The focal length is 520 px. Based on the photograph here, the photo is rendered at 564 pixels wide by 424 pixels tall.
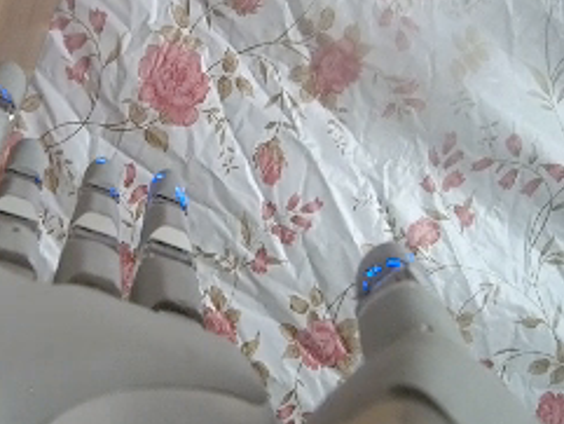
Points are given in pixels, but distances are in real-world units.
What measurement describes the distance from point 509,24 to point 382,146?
18.6cm

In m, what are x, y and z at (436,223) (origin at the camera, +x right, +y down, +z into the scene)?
(0.161, 0.009, 0.641)

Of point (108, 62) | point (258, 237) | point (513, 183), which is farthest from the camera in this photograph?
point (513, 183)

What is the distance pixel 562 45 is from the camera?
25.88 inches

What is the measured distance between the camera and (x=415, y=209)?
63.3 cm

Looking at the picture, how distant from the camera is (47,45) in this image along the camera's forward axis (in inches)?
19.50

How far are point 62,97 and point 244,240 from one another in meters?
0.240

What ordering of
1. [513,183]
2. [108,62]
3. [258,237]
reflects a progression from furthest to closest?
[513,183]
[258,237]
[108,62]

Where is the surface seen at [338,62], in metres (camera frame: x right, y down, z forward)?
(0.056, -0.152, 0.590)

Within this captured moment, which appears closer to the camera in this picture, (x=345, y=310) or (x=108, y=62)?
(x=108, y=62)

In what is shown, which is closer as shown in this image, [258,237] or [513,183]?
[258,237]

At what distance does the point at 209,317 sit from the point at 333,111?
0.249 meters

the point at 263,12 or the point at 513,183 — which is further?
the point at 513,183

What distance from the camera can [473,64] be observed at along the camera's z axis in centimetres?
63.1

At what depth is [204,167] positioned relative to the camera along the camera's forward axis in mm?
553

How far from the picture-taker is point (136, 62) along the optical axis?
52.4 centimetres

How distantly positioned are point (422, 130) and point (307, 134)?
128 millimetres

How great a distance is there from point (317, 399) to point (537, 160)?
1.133ft

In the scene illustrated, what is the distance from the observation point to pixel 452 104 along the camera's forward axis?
0.627 metres

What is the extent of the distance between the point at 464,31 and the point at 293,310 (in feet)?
1.114

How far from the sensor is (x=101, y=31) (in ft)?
1.675

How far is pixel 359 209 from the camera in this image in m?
0.608

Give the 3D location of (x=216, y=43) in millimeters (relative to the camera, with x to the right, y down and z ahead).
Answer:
(-73, -170, 557)
